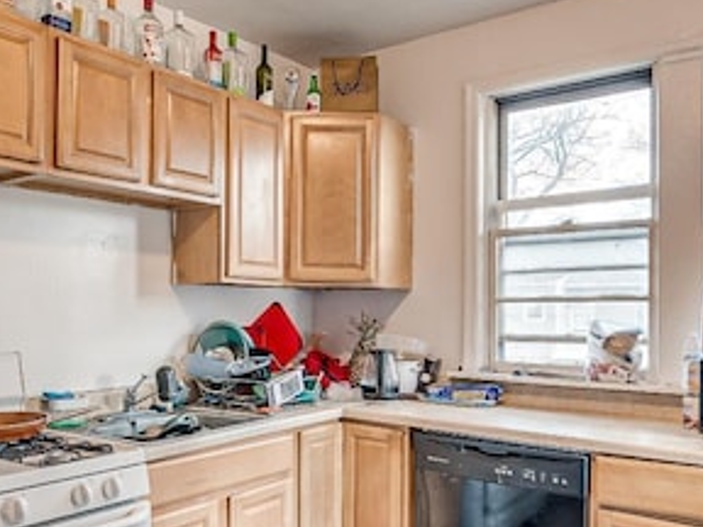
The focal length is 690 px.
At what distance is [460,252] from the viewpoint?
3.32 metres

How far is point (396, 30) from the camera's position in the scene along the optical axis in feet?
11.1

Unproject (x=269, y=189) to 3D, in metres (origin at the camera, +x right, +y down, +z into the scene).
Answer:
(-0.37, -0.32, 3.01)

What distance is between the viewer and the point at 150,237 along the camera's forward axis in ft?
9.19

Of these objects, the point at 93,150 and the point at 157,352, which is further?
the point at 157,352

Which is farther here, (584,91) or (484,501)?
(584,91)

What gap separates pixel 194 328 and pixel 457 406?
1199 mm

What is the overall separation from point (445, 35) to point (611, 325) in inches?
60.8

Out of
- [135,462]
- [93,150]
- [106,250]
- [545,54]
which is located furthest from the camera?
[545,54]

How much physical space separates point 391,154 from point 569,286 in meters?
1.00

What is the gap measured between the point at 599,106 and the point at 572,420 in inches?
54.6

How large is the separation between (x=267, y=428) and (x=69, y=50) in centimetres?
142

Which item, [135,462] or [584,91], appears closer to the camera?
[135,462]

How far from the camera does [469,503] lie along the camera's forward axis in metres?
2.53

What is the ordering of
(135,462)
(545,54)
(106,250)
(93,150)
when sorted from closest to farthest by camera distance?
(135,462)
(93,150)
(106,250)
(545,54)

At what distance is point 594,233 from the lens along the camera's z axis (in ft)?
10.2

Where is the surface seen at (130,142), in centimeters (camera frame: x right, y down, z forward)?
(-77, -41, 233)

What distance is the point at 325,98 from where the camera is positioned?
3.49 metres

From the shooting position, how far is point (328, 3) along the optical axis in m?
3.02

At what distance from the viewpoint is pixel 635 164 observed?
3074 millimetres

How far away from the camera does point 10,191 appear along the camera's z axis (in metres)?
2.29

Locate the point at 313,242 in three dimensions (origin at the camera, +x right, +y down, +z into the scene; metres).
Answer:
(-0.19, -0.09, 3.16)

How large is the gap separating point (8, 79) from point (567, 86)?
233 cm
